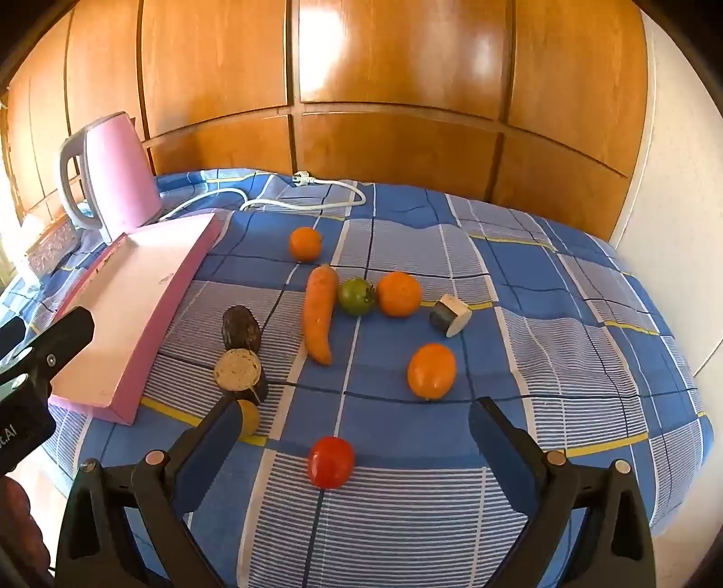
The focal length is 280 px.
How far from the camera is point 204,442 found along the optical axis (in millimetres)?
71

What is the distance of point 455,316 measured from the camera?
0.211 meters

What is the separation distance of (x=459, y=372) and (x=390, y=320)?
0.247ft

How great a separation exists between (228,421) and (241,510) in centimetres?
8.6

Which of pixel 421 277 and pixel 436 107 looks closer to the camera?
pixel 421 277

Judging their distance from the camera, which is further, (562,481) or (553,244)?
(553,244)

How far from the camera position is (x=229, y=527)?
115 mm

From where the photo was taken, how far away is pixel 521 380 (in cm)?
18.5

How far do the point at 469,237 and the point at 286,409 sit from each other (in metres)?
0.308

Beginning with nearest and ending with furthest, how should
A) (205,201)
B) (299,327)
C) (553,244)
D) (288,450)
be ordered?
(288,450), (299,327), (553,244), (205,201)

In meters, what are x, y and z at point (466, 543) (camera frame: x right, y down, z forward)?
(0.064, 0.131, 0.110)

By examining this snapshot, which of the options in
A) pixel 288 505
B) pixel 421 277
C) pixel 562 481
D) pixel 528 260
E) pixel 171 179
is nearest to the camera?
pixel 562 481

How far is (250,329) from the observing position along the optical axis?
19.5cm

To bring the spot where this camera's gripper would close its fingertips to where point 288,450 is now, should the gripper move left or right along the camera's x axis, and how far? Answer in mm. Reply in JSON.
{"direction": "left", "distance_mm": 43}

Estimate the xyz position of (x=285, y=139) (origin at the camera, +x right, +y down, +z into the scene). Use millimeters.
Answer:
(-133, -335, 443)

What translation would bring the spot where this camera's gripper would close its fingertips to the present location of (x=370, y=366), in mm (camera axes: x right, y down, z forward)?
(10, 1, 77)

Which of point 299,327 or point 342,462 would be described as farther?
point 299,327

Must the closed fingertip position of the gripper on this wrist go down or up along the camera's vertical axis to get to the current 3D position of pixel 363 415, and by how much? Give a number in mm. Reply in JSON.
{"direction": "down", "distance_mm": 29}

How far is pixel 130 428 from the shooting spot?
147 mm

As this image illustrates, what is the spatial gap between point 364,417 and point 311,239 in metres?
0.196

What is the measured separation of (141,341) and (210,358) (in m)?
0.062

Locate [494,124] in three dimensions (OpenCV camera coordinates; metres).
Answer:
(0.254, -0.350, 0.371)

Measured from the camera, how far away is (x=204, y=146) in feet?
1.464

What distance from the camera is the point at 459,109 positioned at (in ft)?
1.201

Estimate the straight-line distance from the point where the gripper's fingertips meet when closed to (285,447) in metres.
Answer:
0.069

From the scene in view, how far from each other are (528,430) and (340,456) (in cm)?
12.7

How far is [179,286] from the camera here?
0.792ft
